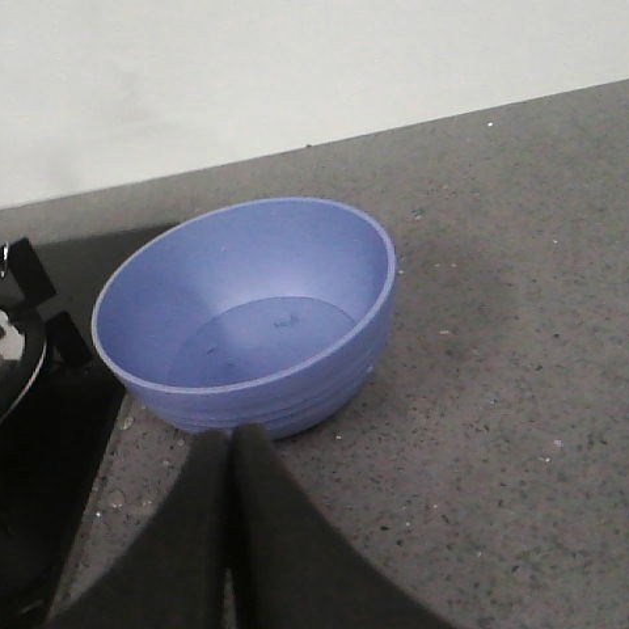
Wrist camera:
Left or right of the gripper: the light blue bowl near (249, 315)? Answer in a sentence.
For the light blue bowl near (249, 315), it's right.
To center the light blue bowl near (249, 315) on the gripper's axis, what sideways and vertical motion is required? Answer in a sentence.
You'd move 1.3 cm right and 6.8 cm down.
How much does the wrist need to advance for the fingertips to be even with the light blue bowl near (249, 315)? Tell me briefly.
About 24.9 cm.
